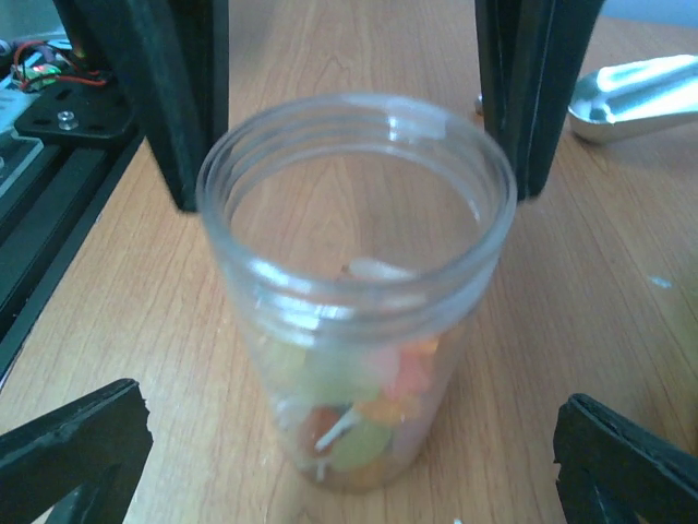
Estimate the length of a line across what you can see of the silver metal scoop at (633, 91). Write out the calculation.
Real span ≈ 5.5 cm
Opposite edges: (629, 63), (641, 134)
Span in pixels = √((641 − 629)² + (134 − 63)²) = 72 px
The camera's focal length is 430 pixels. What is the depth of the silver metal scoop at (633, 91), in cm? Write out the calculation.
Depth = focal length × real span / span in pixels = 430 × 5.5 / 72 = 32.8 cm
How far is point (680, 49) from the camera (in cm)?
48.0
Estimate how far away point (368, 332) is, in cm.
7.6
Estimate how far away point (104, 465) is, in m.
0.078
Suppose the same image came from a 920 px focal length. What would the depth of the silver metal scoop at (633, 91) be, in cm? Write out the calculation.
Depth = focal length × real span / span in pixels = 920 × 5.5 / 72 = 70.3 cm
